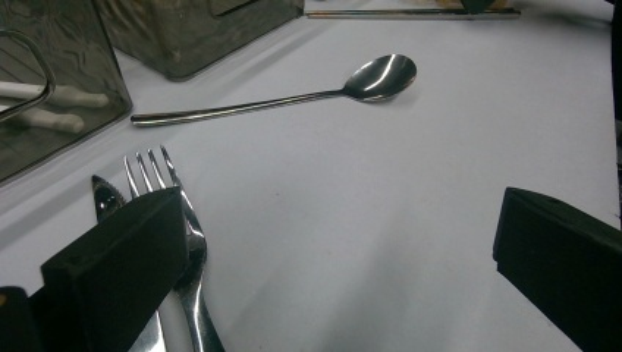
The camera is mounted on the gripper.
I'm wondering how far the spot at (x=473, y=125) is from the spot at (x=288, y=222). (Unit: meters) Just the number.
0.151
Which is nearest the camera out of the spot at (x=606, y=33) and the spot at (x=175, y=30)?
spot at (x=175, y=30)
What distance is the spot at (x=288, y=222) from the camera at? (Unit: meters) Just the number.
0.154
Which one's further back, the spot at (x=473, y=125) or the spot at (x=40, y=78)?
spot at (x=473, y=125)
